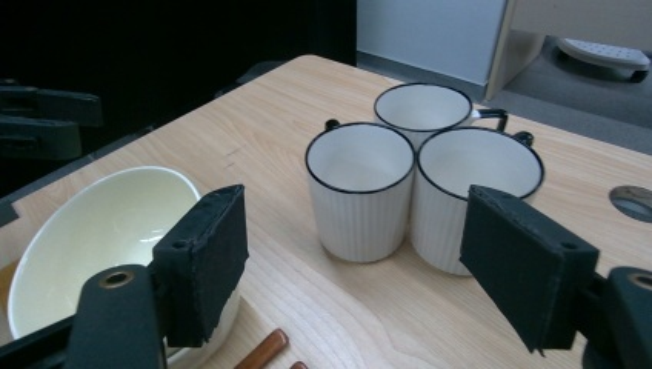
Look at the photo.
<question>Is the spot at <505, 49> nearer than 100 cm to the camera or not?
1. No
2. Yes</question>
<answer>1</answer>
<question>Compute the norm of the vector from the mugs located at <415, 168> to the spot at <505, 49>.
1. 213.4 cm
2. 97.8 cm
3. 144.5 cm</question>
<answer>3</answer>
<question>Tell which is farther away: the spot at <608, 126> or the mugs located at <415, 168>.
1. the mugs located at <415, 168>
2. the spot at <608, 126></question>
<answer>2</answer>
